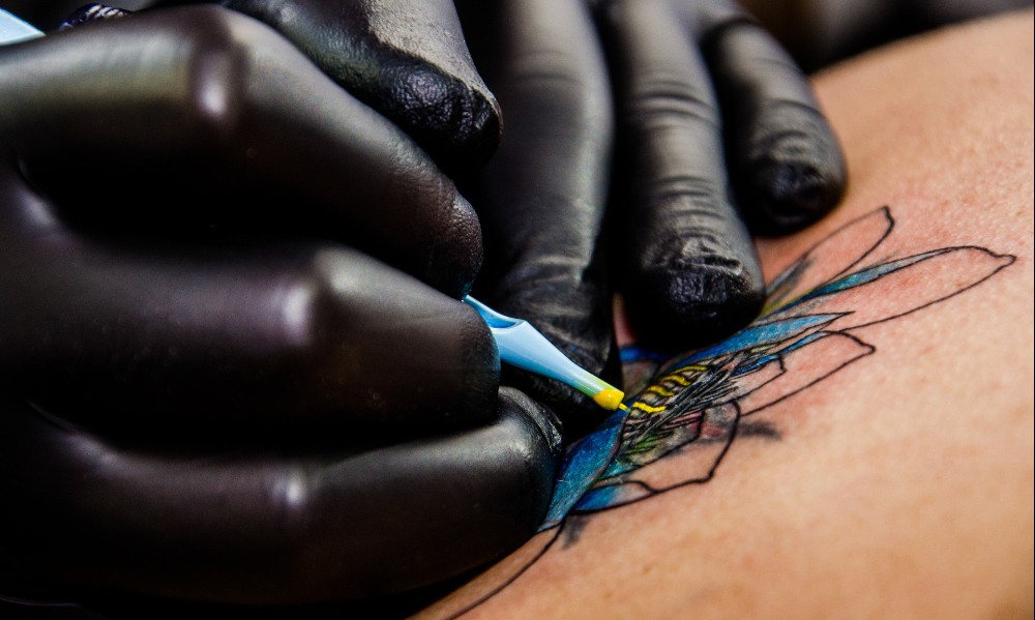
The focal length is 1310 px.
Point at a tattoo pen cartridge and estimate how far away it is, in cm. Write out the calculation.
Location: (542, 357)
Edges: (464, 299), (625, 407)
Size in pixels = sqrt((625 - 464)^2 + (407 - 299)^2) = 194 px
Physical size: about 2.4 cm
Distance from the camera = focal length * physical size / size in pixels = 1310 * 2.4 / 194 = 16.2 cm
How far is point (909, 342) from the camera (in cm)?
14.5
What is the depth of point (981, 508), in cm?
12.7
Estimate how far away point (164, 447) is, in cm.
13.3
